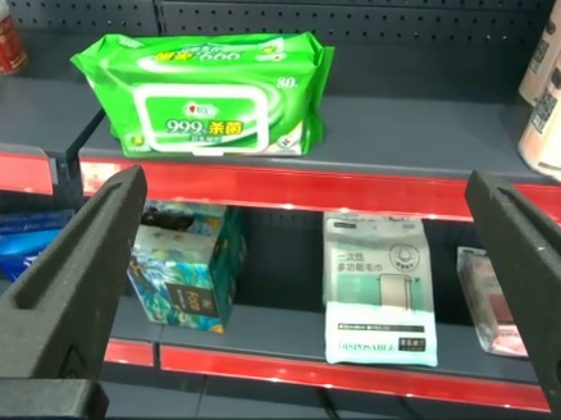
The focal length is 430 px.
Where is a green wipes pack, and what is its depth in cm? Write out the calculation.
Pixel: (204, 92)
Opposite edges: (97, 96), (322, 93)
Apparent span = √((322 − 97)² + (96 − 93)²) = 225 px
Actual span ≈ 19.5 cm
Distance from the camera = focal length × actual span ÷ apparent span = 430 × 19.5 ÷ 225 = 37.3 cm
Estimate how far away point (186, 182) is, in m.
0.406
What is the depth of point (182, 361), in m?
0.674
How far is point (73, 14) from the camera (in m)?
0.610
